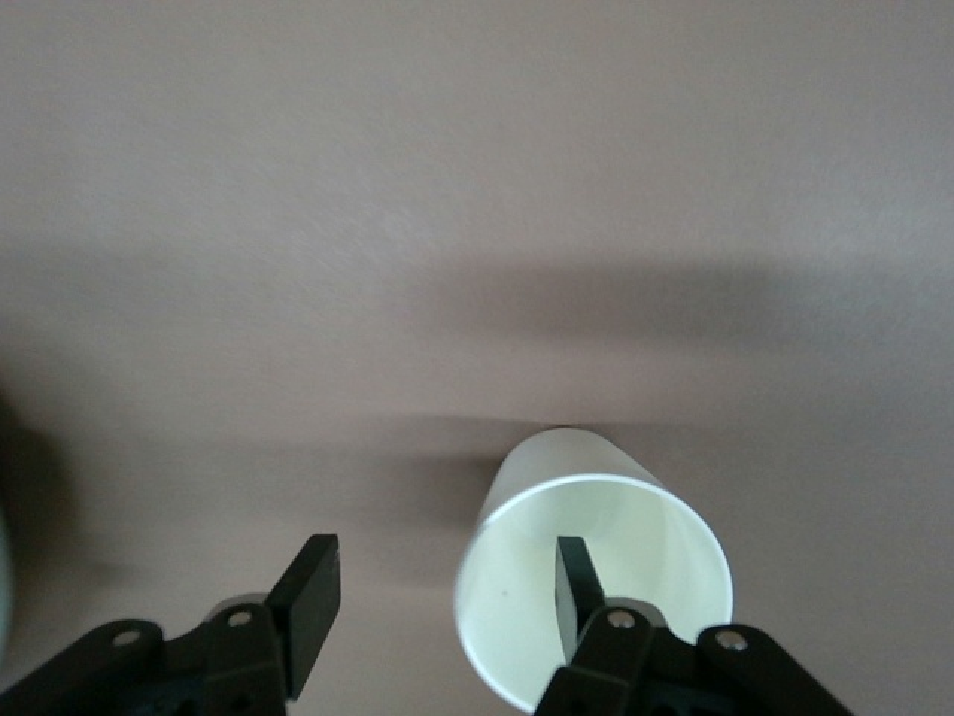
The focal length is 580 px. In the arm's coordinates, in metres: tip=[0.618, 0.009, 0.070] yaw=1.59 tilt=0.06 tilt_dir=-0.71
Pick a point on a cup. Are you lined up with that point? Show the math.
Cup: pixel (509, 585)
Going straight down, the gripper lands at: (464, 490)
Offset right in the image ≈ 0.018 m
Offset up in the image ≈ -0.020 m
Image right, in the arm's axes = (cos(yaw), sin(yaw)) = (cos(1.59), sin(1.59)) = (-0.019, 1.000)
Image up, in the arm's axes = (-sin(yaw), cos(yaw)) = (-1.000, -0.019)
Move = offset right * image right + offset up * image up = 0.018 * (-0.019, 1.000) + (-0.020) * (-1.000, -0.019) = (0.020, 0.018) m
Target = tip + move = (0.618, 0.009) + (0.020, 0.018) = (0.638, 0.027) m
Length of the move = sqrt(0.020^2 + 0.018^2) = 0.027 m
Lined up (within 0.02 m)? 0.027 >= 0.02, so no
